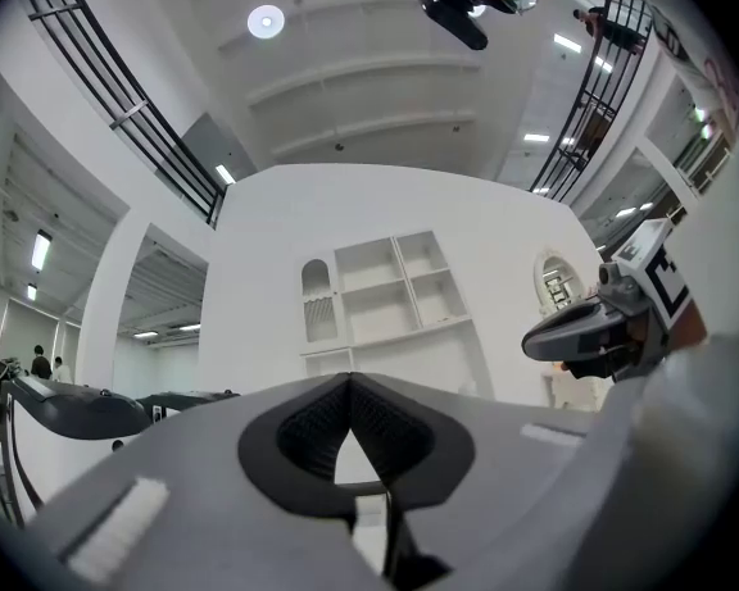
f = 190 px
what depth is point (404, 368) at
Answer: Point (404, 368) sits about 1217 millimetres away.
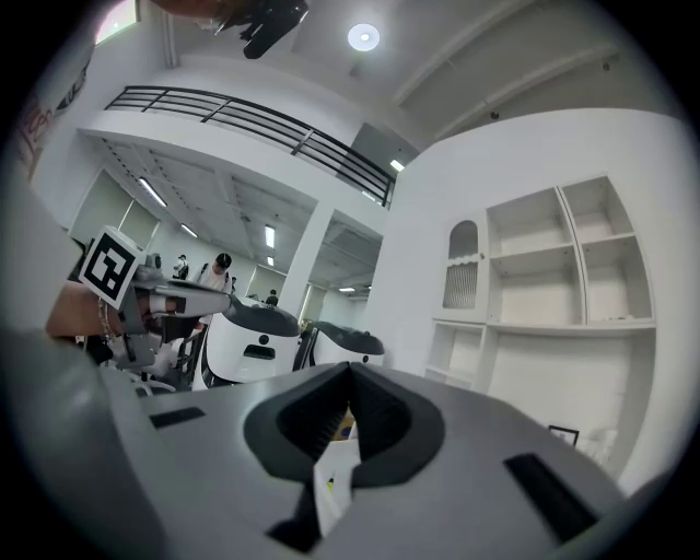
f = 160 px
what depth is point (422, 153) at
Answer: Point (422, 153) sits about 2047 millimetres away.
